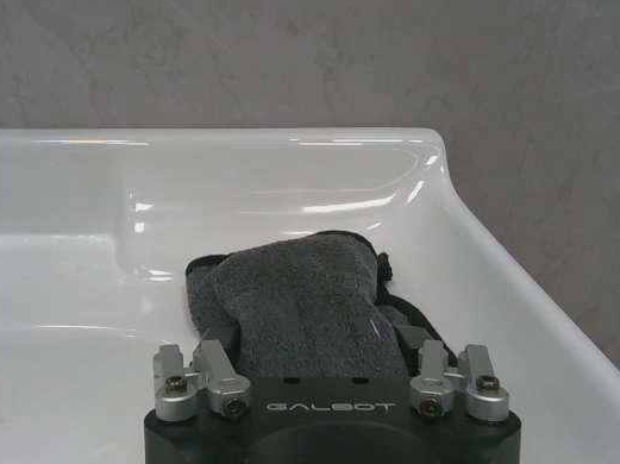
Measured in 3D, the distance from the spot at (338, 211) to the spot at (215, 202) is 3.3 inches.
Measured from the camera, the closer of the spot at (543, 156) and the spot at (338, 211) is the spot at (338, 211).
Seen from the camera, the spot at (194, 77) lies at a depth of 12.1 inches.
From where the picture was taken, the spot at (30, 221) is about 12.2 inches away.
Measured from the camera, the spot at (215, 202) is 12.2 inches away.
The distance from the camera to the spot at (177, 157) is 12.2 inches.
